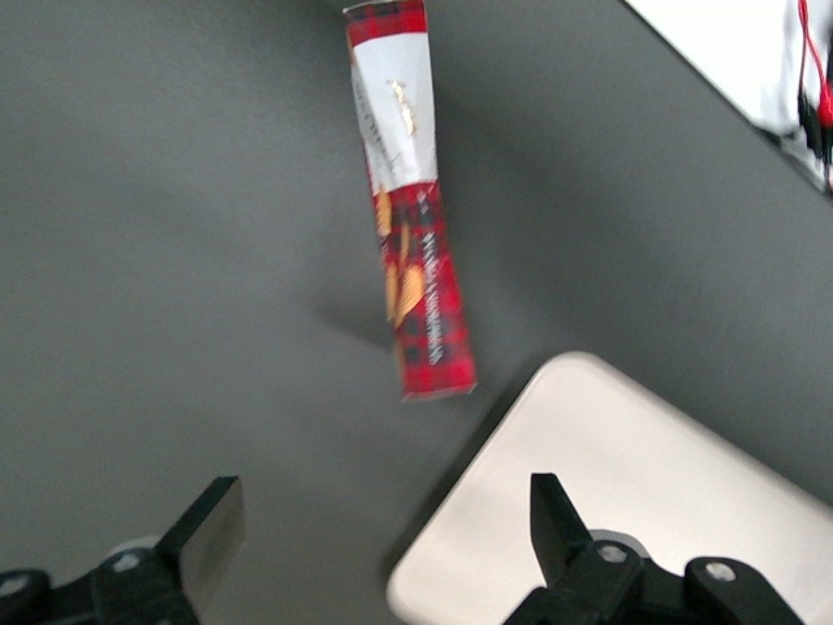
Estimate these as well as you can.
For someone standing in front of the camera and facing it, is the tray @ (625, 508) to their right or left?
left
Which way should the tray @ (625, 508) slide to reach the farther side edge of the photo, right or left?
left
